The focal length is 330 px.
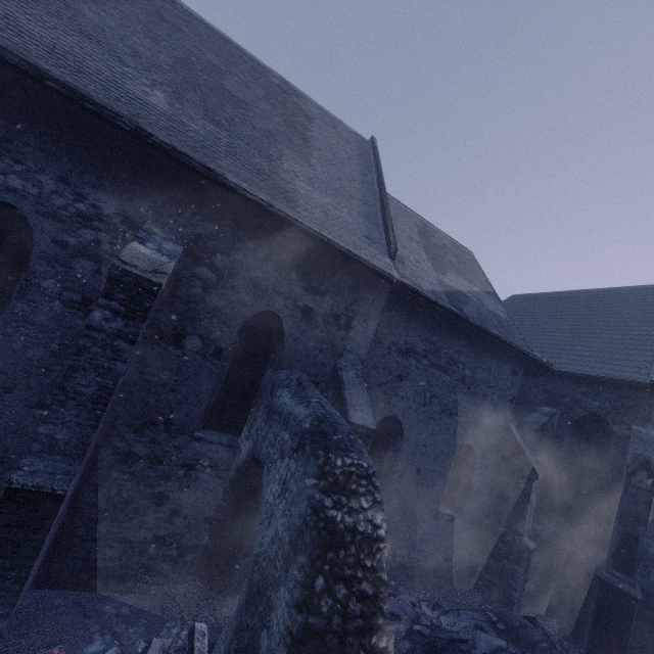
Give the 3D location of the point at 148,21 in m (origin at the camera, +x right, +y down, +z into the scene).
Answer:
(-4.25, -7.27, 7.80)

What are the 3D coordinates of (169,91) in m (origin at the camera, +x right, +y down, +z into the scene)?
(-3.18, -4.74, 6.58)

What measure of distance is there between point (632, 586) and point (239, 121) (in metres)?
14.1

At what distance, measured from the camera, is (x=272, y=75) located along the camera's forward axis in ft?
34.5

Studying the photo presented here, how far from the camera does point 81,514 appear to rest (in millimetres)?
5250

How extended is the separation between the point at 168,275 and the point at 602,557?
42.7 ft

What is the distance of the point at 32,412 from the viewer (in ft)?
16.3

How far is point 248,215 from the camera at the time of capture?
20.9 feet

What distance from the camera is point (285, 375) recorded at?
6.12 m

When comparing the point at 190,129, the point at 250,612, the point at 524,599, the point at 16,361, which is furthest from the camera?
the point at 524,599

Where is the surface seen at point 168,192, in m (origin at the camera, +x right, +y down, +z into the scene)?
(-2.80, -2.37, 5.76)

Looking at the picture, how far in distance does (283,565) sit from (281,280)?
4864 millimetres

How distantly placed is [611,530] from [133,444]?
11949mm

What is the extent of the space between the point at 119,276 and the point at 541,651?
11.2 meters

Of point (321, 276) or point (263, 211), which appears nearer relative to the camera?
point (263, 211)

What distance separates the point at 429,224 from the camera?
13.3 meters

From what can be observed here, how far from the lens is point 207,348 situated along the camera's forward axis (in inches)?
238

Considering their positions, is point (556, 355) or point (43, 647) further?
point (556, 355)

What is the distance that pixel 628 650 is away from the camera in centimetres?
801

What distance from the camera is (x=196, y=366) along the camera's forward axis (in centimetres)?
598

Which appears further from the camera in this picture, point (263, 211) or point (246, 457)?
point (263, 211)

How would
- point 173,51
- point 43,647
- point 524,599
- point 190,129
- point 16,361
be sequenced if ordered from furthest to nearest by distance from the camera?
point 524,599 → point 173,51 → point 190,129 → point 16,361 → point 43,647

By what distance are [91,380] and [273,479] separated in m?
2.78
